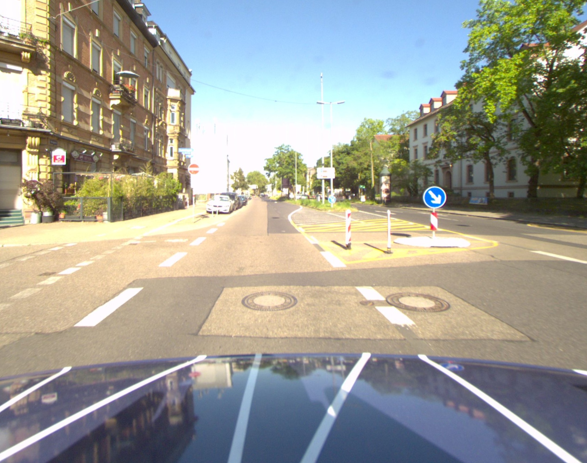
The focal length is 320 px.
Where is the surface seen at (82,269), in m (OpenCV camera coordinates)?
(-4.69, 0.85, 6.70)

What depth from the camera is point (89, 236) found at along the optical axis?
11.4 meters

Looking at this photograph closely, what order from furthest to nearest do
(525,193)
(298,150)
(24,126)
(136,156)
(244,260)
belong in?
(298,150) → (525,193) → (136,156) → (24,126) → (244,260)

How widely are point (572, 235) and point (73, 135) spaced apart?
75.7 feet

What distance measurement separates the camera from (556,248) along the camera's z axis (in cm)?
968

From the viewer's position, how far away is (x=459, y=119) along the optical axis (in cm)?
2909

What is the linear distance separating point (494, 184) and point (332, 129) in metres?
16.7

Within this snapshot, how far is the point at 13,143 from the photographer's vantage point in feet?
42.8

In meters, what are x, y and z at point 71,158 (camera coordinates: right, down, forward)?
(-12.51, -4.05, 16.23)

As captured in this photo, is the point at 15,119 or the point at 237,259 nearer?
the point at 237,259

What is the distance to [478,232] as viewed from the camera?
13.0 metres

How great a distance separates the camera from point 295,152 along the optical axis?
55157 mm

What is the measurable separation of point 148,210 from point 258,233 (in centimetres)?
1015

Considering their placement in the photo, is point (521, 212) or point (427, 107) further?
point (427, 107)

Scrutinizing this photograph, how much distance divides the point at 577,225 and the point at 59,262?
71.1 ft

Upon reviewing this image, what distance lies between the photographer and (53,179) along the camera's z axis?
14.5 metres

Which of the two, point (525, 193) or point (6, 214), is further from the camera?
point (525, 193)

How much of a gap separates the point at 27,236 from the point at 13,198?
4.66m

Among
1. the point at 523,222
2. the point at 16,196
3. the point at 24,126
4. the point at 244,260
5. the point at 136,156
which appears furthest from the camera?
the point at 136,156

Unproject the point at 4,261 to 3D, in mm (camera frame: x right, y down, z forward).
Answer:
(-7148, 756, 7235)

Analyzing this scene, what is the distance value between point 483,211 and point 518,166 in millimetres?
11546

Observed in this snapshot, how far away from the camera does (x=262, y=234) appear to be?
1250cm

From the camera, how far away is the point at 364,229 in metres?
13.0
